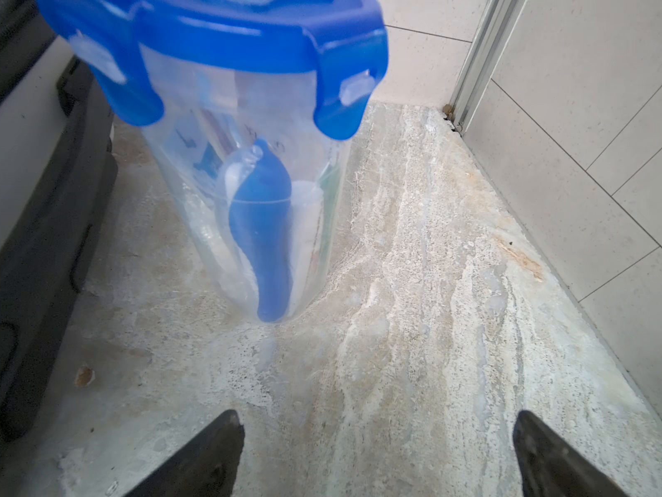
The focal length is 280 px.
What's the approach-axis offset to the blue lid from the fingertips in cm? Format: JSON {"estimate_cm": 1.8}
Q: how far are the fingertips from the blue-lidded container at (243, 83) in cm? Format: JSON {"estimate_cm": 10.0}
wrist cam: the blue lid above or below the jaws' center line, how far
I need it in cm. Format: JSON Positive means down. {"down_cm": -10.3}
